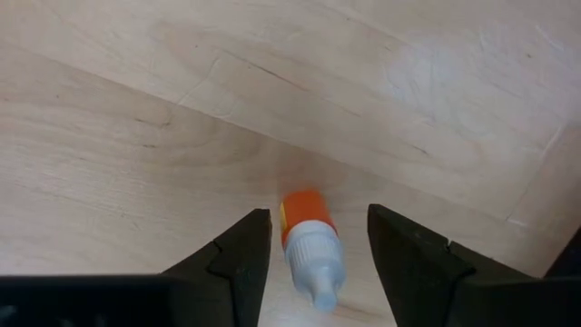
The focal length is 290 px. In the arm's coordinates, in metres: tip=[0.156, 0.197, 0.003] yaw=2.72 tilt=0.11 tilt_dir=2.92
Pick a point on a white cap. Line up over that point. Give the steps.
White cap: pixel (305, 238)
Spot straight below the gripper: (320, 214)
Offset right in the image ≈ -0.009 m
Offset up in the image ≈ 0.003 m
Image right, in the arm's axes = (cos(yaw), sin(yaw)) = (cos(2.72), sin(2.72)) = (-0.912, 0.409)
Image up, in the arm's axes = (-sin(yaw), cos(yaw)) = (-0.409, -0.912)
Move = offset right · image right + offset up · image up = -0.009 · (-0.912, 0.409) + 0.003 · (-0.409, -0.912) = (0.007, -0.006) m
New position = tip + move = (0.156, 0.197) + (0.007, -0.006) = (0.163, 0.191) m
Distance to move = √(0.007² + (-0.006)²) = 0.009 m
Lined up before the move (within 0.02 m)? 0.009 < 0.02, so yes
